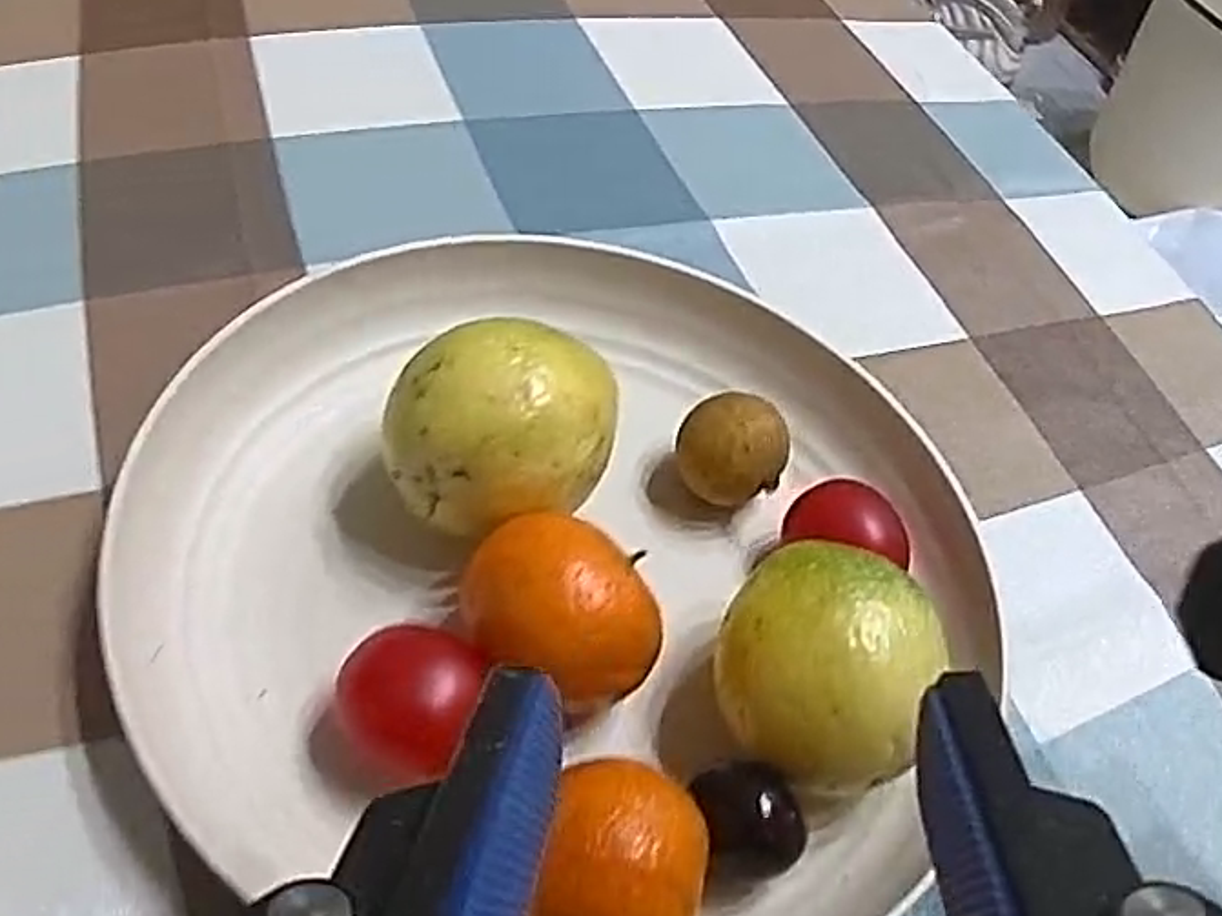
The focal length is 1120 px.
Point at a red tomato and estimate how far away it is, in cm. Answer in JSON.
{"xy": [408, 685], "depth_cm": 22.1}
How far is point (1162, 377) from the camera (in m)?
0.424
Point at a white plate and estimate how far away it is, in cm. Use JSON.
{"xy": [257, 538], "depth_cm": 26.3}
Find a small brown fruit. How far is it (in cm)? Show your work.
Pixel: (733, 447)
Edges: (681, 475), (781, 419)
Size in pixels = sqrt((781 - 681)^2 + (475 - 419)^2) = 115 px
Physical size: about 3.1 cm
Depth = focal length * physical size / size in pixels = 1120 * 3.1 / 115 = 30.2 cm
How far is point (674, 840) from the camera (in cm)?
20.3
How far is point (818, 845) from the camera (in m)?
0.252
